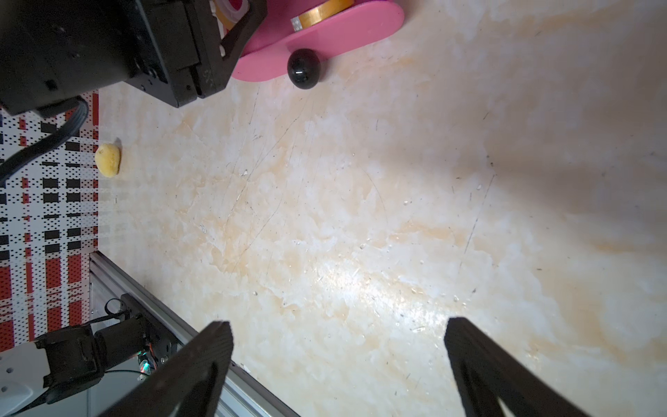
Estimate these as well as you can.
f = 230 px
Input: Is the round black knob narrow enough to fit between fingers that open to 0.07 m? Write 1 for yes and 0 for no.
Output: 1
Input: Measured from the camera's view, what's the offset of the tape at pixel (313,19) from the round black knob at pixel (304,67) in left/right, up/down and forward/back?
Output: 0.011 m to the right, 0.017 m up and 0.029 m back.
